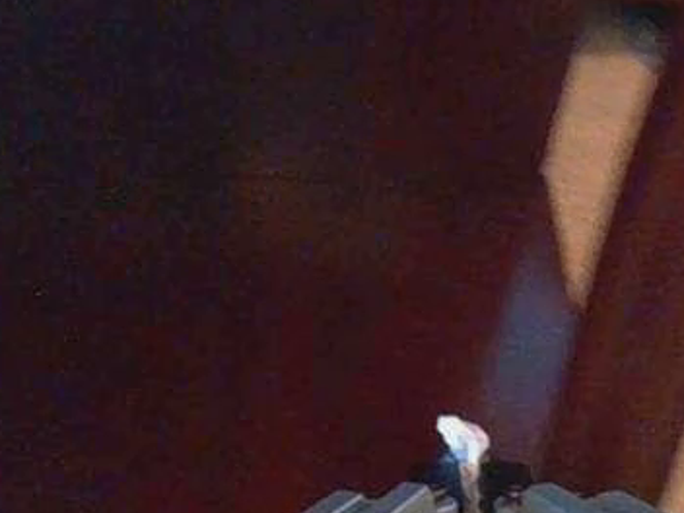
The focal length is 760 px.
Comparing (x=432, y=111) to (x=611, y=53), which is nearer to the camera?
(x=432, y=111)

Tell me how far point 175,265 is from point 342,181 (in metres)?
0.176

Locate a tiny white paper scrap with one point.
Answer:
[461, 444]

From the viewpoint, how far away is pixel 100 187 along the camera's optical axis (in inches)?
29.49

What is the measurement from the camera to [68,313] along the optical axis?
667 millimetres

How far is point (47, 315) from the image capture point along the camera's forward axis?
66.5 cm

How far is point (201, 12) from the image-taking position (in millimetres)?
638

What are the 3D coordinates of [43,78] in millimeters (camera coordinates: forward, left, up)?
(681, 249, 149)

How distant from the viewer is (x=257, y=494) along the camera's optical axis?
55.6cm

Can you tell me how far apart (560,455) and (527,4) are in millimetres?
391

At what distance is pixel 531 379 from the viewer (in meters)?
0.624

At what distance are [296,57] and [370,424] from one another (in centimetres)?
31.5

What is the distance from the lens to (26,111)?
709 millimetres

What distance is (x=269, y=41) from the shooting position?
0.654 m

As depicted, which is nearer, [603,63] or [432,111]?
[432,111]

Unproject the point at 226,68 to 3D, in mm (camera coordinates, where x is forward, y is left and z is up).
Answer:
(672, 96, 159)

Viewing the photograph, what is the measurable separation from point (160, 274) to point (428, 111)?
282 millimetres
